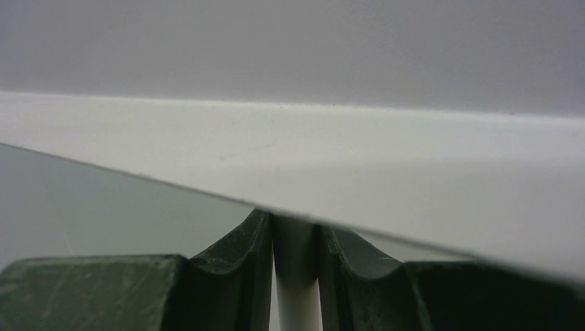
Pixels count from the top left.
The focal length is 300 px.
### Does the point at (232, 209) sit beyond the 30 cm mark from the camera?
Yes.

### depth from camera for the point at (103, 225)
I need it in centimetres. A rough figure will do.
Approximately 50 cm.

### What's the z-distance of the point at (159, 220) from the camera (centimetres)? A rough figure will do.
Approximately 46 cm.

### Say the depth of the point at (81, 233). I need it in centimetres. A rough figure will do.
Approximately 52 cm.

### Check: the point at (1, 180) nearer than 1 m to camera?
Yes.

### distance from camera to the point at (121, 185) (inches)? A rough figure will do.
Approximately 18 in.

